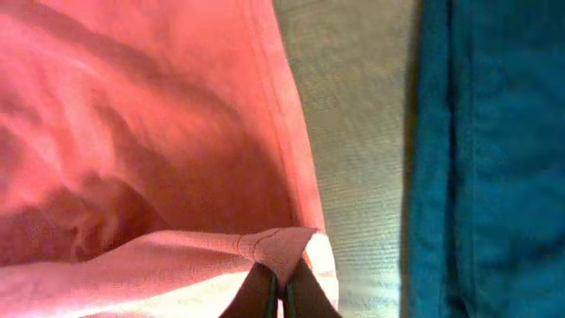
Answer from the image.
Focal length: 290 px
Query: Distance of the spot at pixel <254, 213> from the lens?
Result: 17.9 centimetres
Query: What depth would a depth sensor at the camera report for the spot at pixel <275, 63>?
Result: 16.8 centimetres
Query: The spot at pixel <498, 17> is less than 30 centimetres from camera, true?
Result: yes
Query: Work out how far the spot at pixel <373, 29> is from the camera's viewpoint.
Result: 16.3 centimetres
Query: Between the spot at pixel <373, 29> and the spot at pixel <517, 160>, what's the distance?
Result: 10.2 centimetres
